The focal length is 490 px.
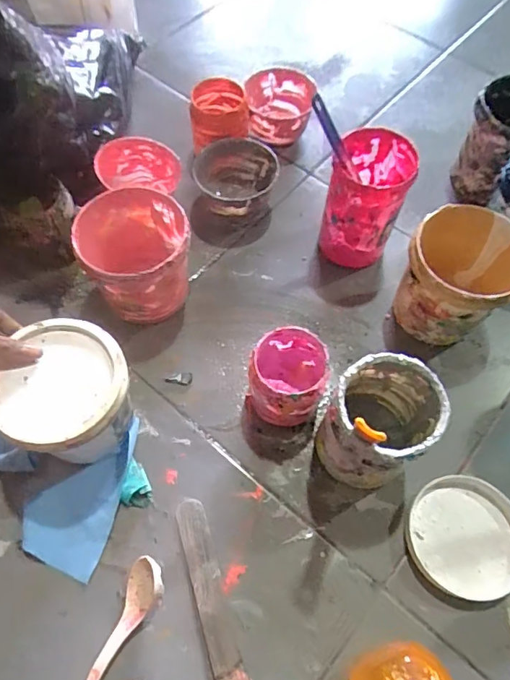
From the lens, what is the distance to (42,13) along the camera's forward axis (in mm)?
827

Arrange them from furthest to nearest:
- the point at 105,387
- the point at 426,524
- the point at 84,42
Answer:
the point at 84,42 > the point at 426,524 > the point at 105,387

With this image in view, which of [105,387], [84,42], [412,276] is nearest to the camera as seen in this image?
[105,387]

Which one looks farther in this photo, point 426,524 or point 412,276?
point 412,276

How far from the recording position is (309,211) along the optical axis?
0.70 m

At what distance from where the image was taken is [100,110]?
0.67 m

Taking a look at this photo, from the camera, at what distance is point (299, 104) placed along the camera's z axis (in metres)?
0.81

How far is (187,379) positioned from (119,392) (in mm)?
149

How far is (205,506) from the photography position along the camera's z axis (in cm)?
51.9

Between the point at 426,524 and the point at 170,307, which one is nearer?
the point at 426,524

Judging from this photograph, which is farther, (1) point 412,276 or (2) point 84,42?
(2) point 84,42

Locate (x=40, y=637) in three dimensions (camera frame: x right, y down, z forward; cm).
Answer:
(-21.1, 29.3, 46.7)

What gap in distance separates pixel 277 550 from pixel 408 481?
0.16 meters

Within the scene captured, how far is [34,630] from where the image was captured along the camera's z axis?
0.47 metres

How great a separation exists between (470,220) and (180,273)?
0.34 meters

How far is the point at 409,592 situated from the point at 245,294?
386 mm

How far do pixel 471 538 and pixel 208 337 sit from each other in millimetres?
368

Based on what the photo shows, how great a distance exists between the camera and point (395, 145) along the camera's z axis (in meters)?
0.58

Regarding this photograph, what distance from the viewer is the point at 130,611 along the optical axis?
466 mm

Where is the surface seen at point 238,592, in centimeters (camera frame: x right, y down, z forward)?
(-1.7, 25.3, 48.1)

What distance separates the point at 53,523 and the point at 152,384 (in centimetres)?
18.3

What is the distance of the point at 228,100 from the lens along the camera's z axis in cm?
70.8

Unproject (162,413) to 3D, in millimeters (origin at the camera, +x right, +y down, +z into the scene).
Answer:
(-109, 87, 566)
